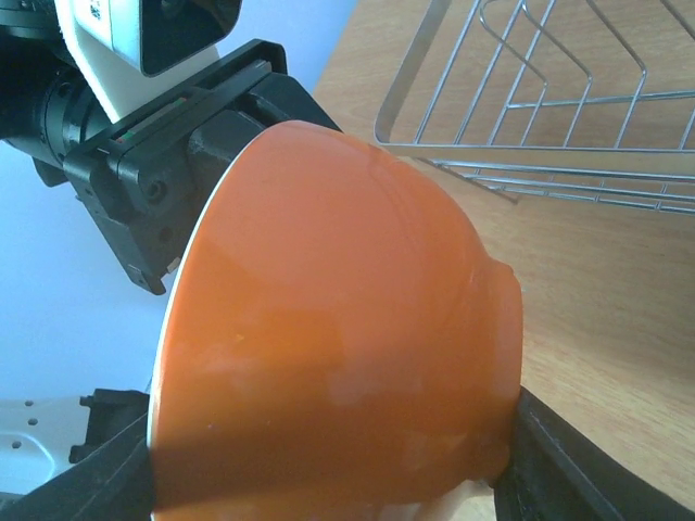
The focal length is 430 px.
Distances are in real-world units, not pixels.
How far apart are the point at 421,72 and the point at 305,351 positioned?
0.440 meters

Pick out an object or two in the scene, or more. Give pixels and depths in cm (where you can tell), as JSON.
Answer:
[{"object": "orange bowl", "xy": [337, 347], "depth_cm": 6.8}, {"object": "wire rack", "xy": [543, 98]}]

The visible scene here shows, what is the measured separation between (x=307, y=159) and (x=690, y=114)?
10.12 inches

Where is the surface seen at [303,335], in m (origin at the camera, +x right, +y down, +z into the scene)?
(-0.006, 0.012, 0.067)

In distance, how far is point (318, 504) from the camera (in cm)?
6.7

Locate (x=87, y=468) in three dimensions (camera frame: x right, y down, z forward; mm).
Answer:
(-38, 31, 62)

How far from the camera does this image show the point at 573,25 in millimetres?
316

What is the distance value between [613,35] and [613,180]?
0.114 metres

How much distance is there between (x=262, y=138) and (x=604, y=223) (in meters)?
0.233

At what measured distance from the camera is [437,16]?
0.878 ft

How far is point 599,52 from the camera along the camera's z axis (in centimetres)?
29.1

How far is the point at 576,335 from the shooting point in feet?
0.777

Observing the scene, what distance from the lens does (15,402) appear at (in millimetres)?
325

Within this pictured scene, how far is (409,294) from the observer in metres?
0.074

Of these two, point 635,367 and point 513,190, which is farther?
point 513,190

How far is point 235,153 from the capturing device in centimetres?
13.2

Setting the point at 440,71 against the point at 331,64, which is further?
the point at 331,64

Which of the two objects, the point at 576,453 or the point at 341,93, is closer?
the point at 576,453
